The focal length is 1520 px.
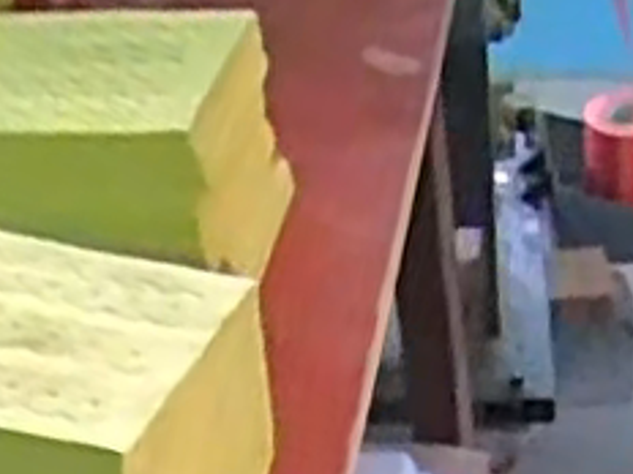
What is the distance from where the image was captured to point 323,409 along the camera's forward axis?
0.682m

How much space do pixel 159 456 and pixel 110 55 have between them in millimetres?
254

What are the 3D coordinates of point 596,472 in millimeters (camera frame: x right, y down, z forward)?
(339, 286, 1831)

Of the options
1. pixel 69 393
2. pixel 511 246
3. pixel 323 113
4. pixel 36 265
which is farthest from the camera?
pixel 511 246

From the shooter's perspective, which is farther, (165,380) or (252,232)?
(252,232)

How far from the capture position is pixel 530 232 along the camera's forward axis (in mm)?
1804

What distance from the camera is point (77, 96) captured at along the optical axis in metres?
0.702

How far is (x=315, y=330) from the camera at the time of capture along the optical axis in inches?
28.41

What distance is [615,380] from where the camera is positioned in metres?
1.834

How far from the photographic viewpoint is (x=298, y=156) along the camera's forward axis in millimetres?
819

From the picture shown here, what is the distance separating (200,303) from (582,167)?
1.446 m

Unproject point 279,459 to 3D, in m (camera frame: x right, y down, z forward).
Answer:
(-0.016, 0.095, 0.647)

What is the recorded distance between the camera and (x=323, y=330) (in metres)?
0.723

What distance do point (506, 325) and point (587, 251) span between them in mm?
221

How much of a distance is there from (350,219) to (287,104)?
0.093m

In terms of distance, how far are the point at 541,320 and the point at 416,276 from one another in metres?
0.764

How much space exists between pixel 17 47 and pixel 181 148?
0.119 metres

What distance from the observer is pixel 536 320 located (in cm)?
176.1

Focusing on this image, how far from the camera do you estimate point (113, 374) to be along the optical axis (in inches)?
21.97

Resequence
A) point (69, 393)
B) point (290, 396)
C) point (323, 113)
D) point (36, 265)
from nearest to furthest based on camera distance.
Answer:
1. point (69, 393)
2. point (36, 265)
3. point (290, 396)
4. point (323, 113)

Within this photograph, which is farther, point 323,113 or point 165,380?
point 323,113

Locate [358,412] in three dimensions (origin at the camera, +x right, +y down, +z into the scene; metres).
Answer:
(0.019, 0.080, 0.684)
